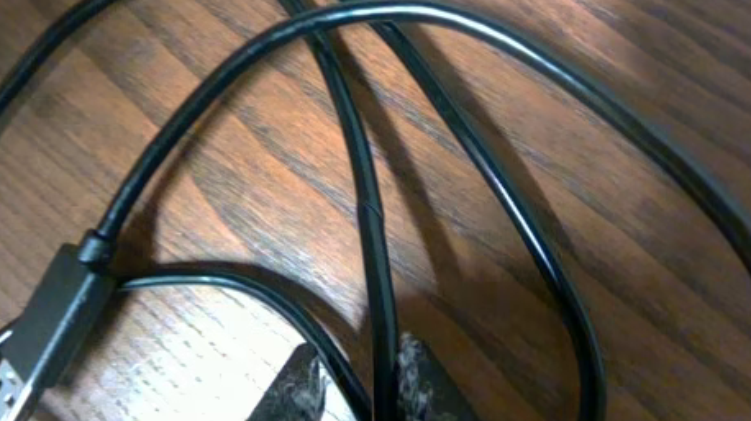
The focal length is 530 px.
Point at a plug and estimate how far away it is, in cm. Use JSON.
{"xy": [77, 285], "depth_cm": 11.0}
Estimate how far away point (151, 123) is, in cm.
12.6
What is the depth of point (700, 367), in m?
0.099
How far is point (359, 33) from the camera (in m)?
0.119
